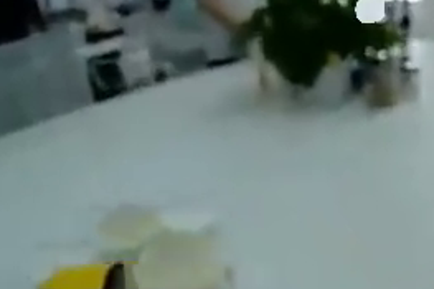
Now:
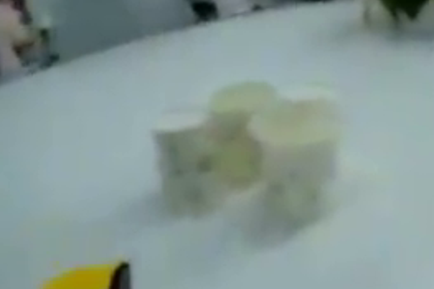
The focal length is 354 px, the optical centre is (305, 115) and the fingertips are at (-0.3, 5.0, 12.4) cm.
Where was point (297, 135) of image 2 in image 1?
[182, 279]
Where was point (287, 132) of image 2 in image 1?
[175, 276]
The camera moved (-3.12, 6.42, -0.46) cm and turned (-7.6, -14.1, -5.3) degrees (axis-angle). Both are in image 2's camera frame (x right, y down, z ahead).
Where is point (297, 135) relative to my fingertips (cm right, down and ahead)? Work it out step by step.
Same point in image 1: (182, 279)
Lens distortion: too large to triangulate
Depth ~ 25.9 cm
Right of the camera = (x - centre x) * depth / focal length = (297 - 305) * 25.9 / 354 = -0.6 cm
Down from the camera = (y - centre y) * depth / focal length = (135 - 115) * 25.9 / 354 = 1.5 cm
From the fingertips = (right, down, depth) - fingertips = (-0.6, 1.5, 25.9) - (-0.3, 5.0, 12.4) = (-0.3, -3.5, 13.5) cm
Between the fingers? no
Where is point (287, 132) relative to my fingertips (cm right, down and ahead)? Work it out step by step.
Same point in image 1: (175, 276)
Lens distortion: too large to triangulate
Depth ~ 26.3 cm
Right of the camera = (x - centre x) * depth / focal length = (287 - 305) * 26.3 / 354 = -1.3 cm
Down from the camera = (y - centre y) * depth / focal length = (132 - 115) * 26.3 / 354 = 1.3 cm
From the fingertips = (right, down, depth) - fingertips = (-1.3, 1.3, 26.3) - (-0.3, 5.0, 12.4) = (-1.0, -3.7, 13.9) cm
Between the fingers? no
